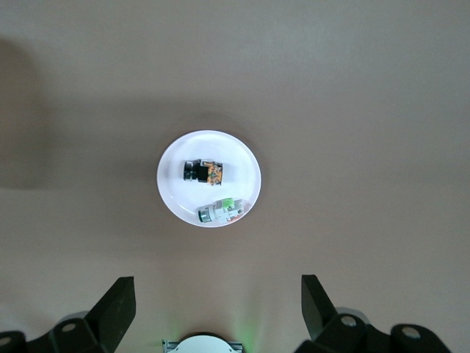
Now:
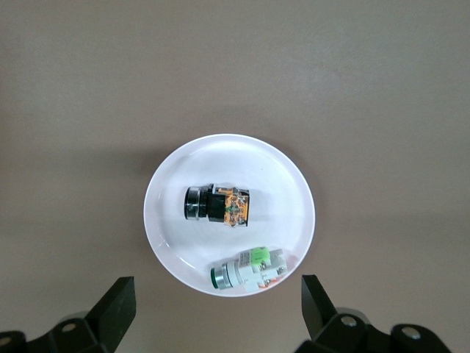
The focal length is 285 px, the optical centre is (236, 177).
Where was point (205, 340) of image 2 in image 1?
[194, 255]
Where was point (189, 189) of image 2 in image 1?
[186, 162]
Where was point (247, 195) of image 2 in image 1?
[221, 167]
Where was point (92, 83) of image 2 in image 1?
[123, 94]
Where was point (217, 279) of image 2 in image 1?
[202, 216]
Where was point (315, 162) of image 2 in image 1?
[262, 148]
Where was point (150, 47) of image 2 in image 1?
[162, 73]
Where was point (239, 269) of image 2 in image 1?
[215, 210]
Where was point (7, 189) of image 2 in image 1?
[65, 159]
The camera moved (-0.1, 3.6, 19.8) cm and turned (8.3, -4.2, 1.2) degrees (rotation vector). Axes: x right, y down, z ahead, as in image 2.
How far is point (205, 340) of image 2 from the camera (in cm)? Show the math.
In image 1: (194, 255)
Lens distortion: small
Without the rotation = (194, 255) rotated by (-8.3, 4.2, -1.2) degrees = (216, 301)
Parallax in y = 301 - 340 = -39 px
Pixels from centre = 301 - 177 = 124 px
Depth = (focal length * move down - pixels from centre * move ahead) / parallax = (285 * 3.6 - 124 * 19.8) / (-39) = (1026 - 2455.2) / (-39) = -1429.2 / (-39) = 36.6 cm
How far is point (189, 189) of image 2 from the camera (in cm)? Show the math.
In image 1: (186, 162)
Lens distortion: small
Without the rotation = (186, 162) rotated by (-8.3, 4.2, -1.2) degrees = (207, 204)
Parallax in x = 207 - 189 = 18 px
Pixels from centre = 207 - 236 = -29 px
Depth = (focal length * move right - pixels from centre * move ahead) / parallax = (285 * (-0.1) - (-29) * 19.8) / 18 = (-28.5 - (-574.2)) / 18 = 545.7 / 18 = 30.3 cm
